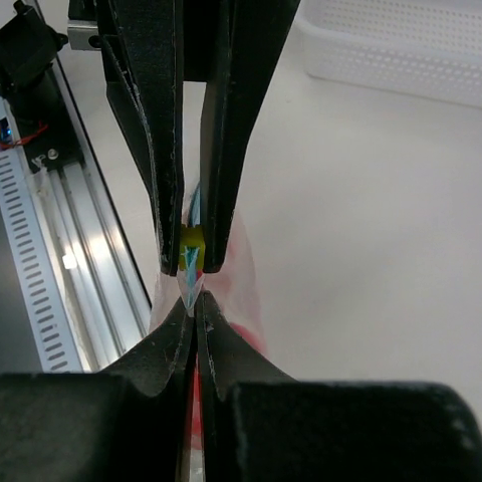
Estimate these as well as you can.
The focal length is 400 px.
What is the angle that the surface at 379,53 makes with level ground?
70 degrees.
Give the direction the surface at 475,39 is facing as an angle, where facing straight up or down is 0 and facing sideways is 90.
0 degrees.
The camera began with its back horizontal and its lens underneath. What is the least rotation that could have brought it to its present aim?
22 degrees.
